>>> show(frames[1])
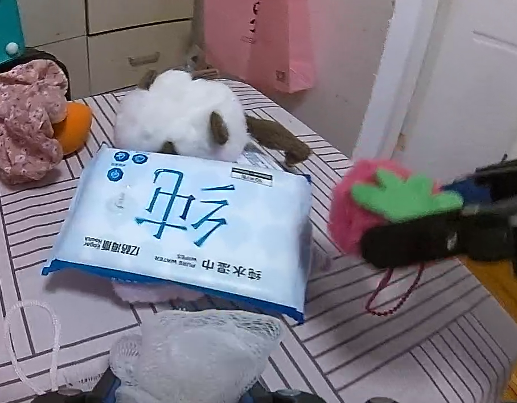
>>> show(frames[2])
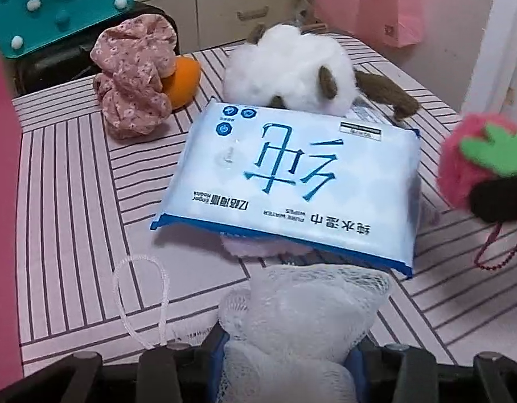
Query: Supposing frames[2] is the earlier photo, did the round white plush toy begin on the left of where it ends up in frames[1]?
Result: no
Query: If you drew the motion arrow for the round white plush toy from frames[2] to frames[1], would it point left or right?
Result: left
